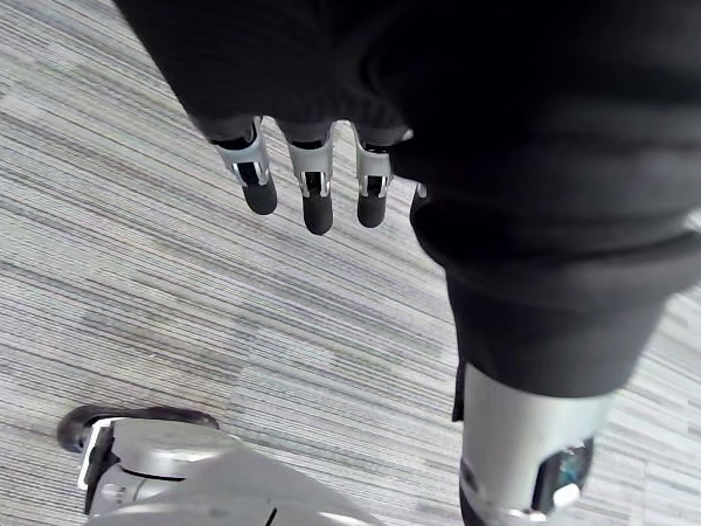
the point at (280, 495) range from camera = 22.0 cm
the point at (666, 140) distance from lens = 4.2 cm
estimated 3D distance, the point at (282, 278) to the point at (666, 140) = 55.8 cm
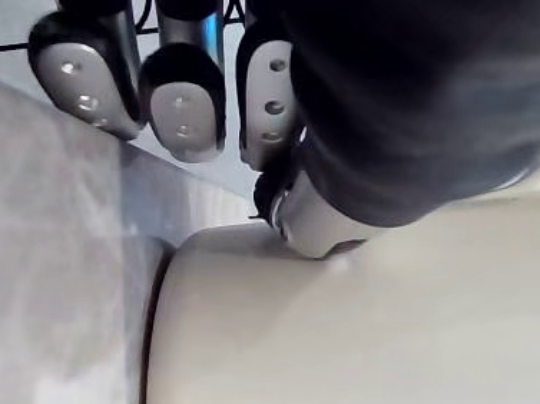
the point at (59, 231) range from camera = 7.3 cm
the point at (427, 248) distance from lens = 11.7 cm
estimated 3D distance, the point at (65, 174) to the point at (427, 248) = 9.0 cm
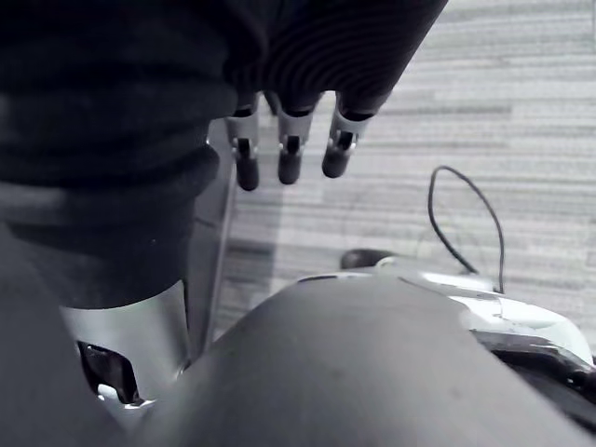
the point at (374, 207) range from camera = 59.0 cm
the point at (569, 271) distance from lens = 47.4 cm
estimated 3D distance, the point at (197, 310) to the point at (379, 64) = 58.2 cm
